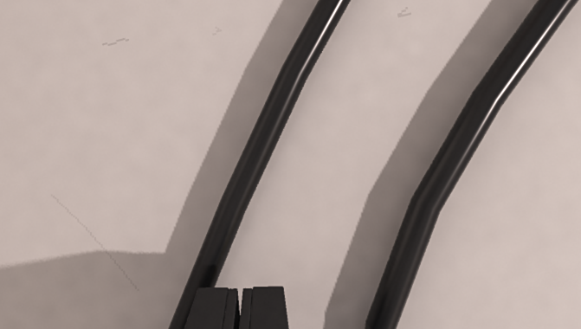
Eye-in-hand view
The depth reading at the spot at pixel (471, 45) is 108 mm.
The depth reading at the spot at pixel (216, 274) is 110 mm.
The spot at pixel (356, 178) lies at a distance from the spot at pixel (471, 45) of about 41 mm.
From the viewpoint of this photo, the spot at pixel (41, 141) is 123 mm away.
